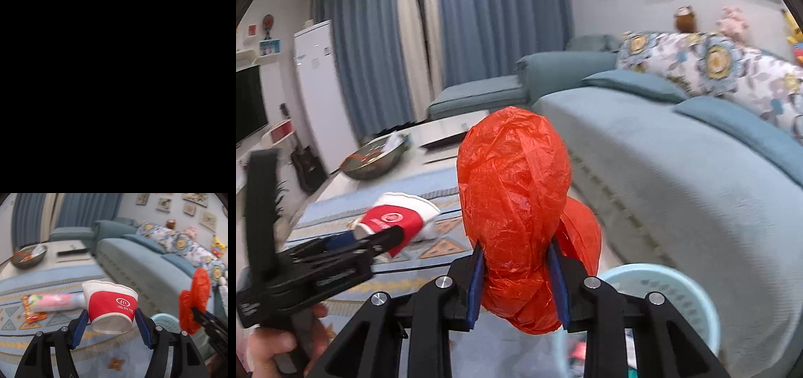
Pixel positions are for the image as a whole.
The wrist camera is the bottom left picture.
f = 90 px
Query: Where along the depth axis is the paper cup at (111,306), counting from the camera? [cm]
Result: I'd estimate 10 cm.
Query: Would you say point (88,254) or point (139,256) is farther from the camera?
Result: Point (139,256), by depth.
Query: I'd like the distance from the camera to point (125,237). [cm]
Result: Somewhere near 121 cm.
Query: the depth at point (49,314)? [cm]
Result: 21 cm from the camera.
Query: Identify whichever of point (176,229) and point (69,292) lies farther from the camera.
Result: Probably point (176,229).
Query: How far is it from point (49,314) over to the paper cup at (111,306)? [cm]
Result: My estimate is 22 cm.
